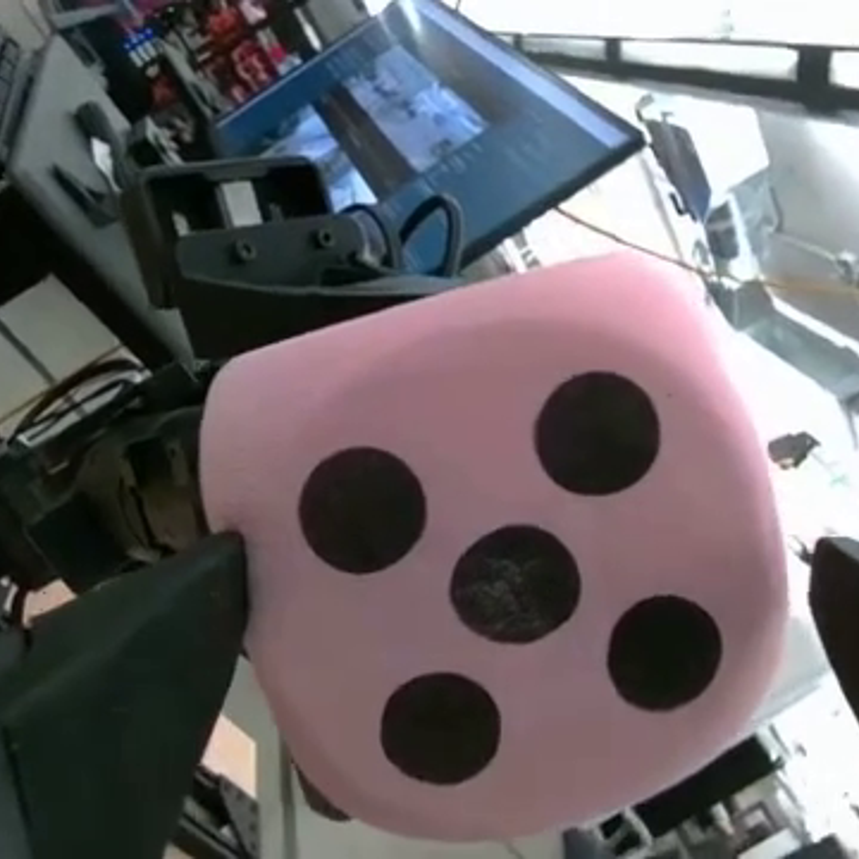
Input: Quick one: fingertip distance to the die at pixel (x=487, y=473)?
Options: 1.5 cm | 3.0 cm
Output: 1.5 cm
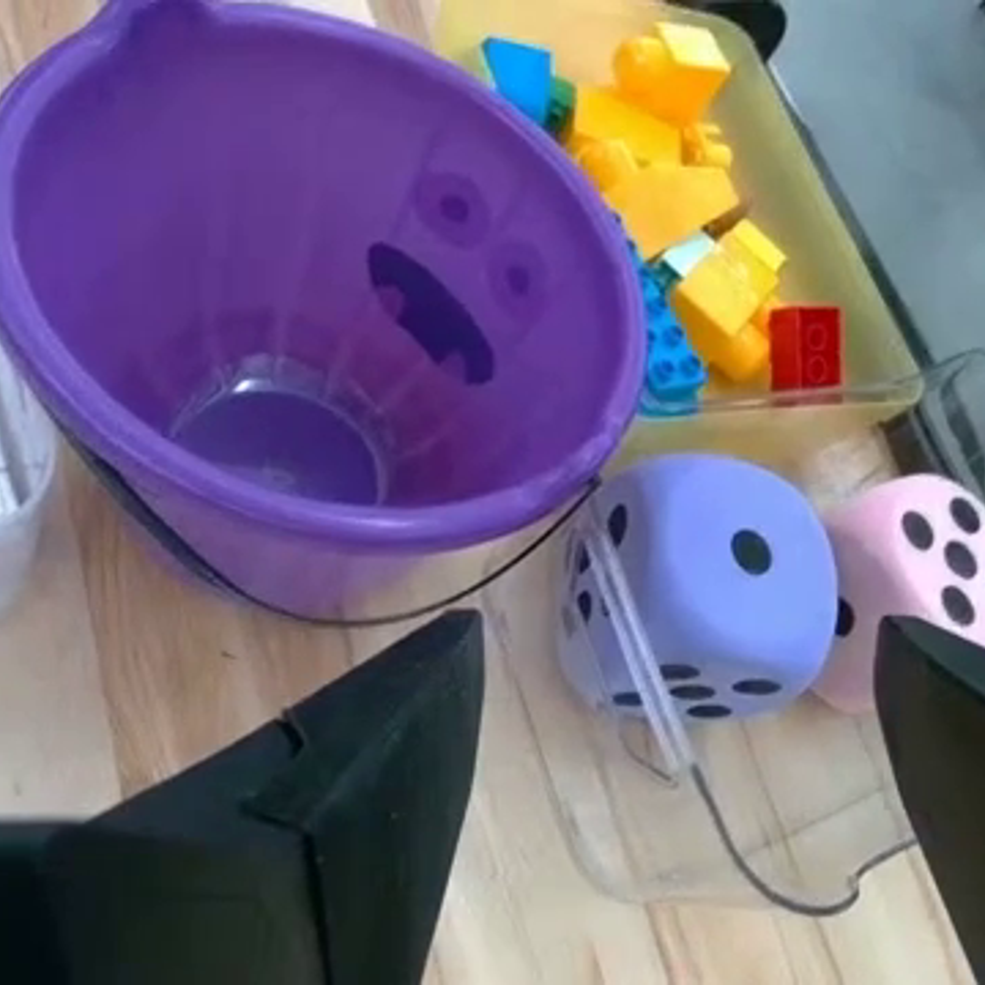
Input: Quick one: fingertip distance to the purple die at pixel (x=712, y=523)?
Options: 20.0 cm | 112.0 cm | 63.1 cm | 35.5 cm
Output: 20.0 cm
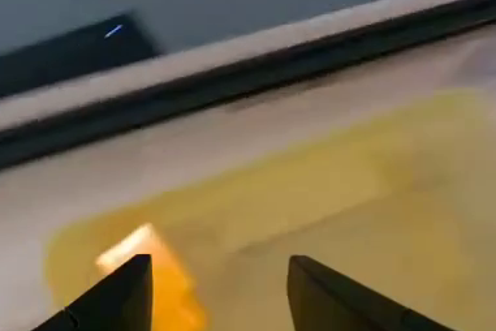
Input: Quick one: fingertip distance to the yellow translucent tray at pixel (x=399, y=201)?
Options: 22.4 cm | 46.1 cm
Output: 22.4 cm
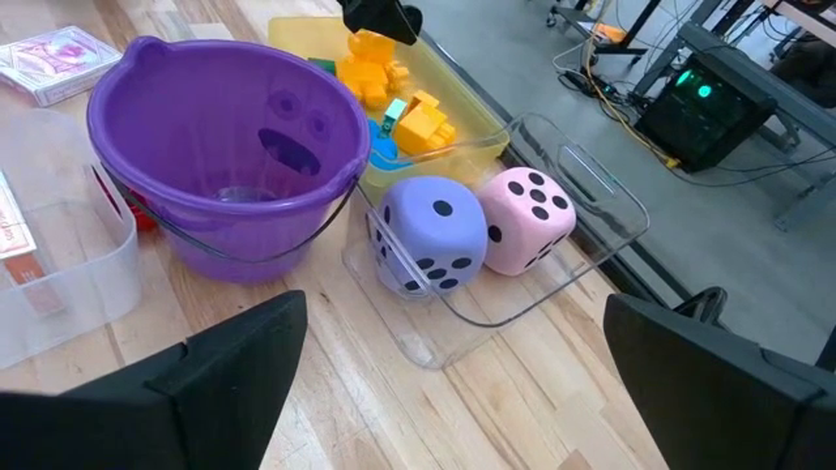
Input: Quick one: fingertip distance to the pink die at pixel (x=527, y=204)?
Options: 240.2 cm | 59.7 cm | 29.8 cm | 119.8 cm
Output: 29.8 cm
